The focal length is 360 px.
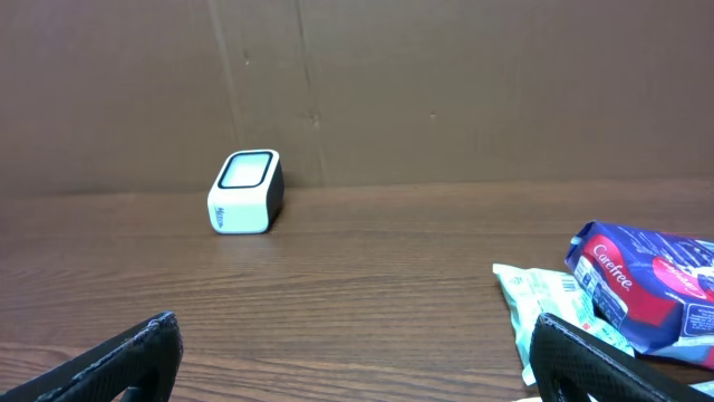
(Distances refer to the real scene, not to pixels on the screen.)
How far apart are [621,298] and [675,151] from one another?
406mm

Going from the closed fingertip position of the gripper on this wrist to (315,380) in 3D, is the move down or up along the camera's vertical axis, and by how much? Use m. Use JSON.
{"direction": "down", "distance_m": 0.112}

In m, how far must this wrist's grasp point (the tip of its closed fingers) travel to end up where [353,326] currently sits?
0.262

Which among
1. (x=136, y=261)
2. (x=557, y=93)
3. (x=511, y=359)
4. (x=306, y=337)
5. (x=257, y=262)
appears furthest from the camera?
(x=557, y=93)

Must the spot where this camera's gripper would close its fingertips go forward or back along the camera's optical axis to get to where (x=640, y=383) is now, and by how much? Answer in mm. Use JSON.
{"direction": "back", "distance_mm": 35}

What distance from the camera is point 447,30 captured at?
0.515 m

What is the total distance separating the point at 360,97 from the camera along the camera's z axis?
0.576 metres

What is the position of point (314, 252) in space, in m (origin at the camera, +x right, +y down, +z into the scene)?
(-0.050, 0.068, 0.463)

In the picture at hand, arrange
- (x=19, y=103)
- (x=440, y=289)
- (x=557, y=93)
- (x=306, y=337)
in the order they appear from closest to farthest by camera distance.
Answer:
(x=306, y=337), (x=440, y=289), (x=557, y=93), (x=19, y=103)

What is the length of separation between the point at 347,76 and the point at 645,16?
40.5 cm

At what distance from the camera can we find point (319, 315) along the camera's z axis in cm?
36.1

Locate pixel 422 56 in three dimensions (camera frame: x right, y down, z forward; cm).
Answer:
(10.2, -21.2, 53.5)

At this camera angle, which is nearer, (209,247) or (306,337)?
(306,337)

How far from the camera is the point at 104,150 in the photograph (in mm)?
707

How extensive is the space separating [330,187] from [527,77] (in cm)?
35.5

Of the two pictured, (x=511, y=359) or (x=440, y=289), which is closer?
(x=511, y=359)

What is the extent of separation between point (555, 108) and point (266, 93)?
0.451 meters

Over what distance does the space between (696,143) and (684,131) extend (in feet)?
0.092

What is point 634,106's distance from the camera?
514 millimetres

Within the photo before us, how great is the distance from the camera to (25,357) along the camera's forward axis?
1.140ft

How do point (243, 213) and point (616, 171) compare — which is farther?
point (616, 171)

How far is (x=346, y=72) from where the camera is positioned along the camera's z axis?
1.846 feet

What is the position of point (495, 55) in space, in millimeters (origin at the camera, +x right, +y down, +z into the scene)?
(205, -207, 517)

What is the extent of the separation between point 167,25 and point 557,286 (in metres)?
0.656

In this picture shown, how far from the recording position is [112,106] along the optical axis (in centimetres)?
66.2

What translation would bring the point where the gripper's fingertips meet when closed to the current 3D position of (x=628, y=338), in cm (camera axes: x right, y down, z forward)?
(20.0, 6.6, 16.5)

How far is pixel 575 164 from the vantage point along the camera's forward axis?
56.3cm
